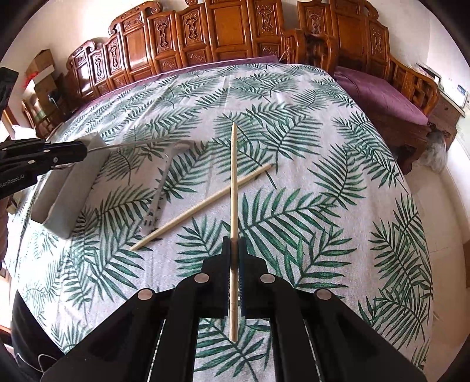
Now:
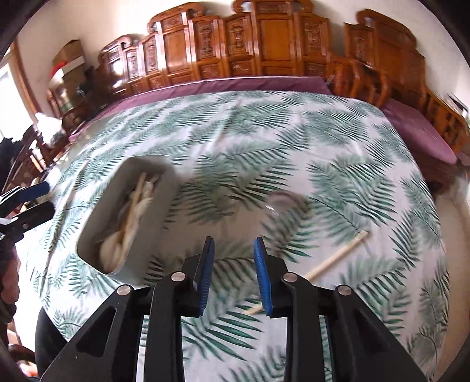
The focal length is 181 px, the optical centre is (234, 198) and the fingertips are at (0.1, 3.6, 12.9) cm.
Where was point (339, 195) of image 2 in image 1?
[243, 136]
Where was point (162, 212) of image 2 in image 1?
[90, 176]
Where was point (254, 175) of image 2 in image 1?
[164, 134]
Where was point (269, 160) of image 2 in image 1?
[181, 120]
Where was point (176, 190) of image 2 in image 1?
[104, 159]
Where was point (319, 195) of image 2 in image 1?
[220, 138]
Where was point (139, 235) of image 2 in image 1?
[66, 191]
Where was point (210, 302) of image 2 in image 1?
[109, 241]
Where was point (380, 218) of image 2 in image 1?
[295, 151]
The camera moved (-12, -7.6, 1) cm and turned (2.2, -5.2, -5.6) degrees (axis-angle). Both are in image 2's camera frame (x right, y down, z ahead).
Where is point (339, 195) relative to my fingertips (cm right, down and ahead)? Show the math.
Match in image 1: (243, 136)
Lens distortion: too large to triangulate
Estimated depth ≈ 25.0 cm
Right of the camera ≈ 16.5 cm
Down from the camera ≈ -0.5 cm
From the fingertips = (right, down, depth) - fingertips = (16.5, -0.5, 25.0) - (0.1, 3.6, 12.9) = (16.4, -4.1, 12.1) cm
Would closing now pinch that exact spot? no
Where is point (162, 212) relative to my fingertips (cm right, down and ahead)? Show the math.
Match in image 1: (90, 176)
Lens distortion: too large to triangulate
Estimated depth ≈ 25.6 cm
Right of the camera ≈ -10.7 cm
Down from the camera ≈ 2.0 cm
From the fingertips = (right, down, depth) - fingertips = (-10.7, 2.0, 25.6) - (0.1, 3.6, 12.9) = (-10.8, -1.6, 12.7) cm
Would closing now pinch that exact spot? no
